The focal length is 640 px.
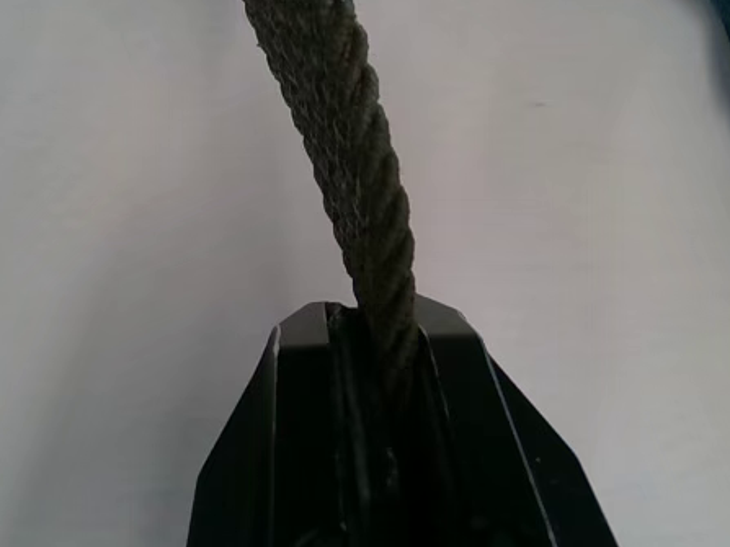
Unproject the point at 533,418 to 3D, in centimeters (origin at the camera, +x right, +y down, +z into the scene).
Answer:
(1.7, 1.5, 6.6)

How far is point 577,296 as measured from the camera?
155 millimetres

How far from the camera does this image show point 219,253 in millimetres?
155

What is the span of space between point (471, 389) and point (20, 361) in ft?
0.42

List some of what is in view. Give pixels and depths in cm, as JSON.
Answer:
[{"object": "woven strap", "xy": [335, 118], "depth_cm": 7.1}]

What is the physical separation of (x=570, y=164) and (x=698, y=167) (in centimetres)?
3.4

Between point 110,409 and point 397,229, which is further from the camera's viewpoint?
point 110,409

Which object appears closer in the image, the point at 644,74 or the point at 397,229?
the point at 397,229

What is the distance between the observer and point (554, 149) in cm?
17.0

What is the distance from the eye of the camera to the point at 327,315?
3.00 inches

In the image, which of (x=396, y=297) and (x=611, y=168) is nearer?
(x=396, y=297)

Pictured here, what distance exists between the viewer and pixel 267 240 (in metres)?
0.15

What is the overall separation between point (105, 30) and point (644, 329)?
0.17 m

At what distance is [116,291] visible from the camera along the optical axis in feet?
0.51

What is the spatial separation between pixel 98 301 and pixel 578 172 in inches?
4.98

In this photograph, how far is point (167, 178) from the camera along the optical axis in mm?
164

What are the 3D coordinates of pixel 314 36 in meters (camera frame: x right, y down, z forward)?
(-0.006, -0.026, 0.070)

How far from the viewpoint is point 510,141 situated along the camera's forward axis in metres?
0.17
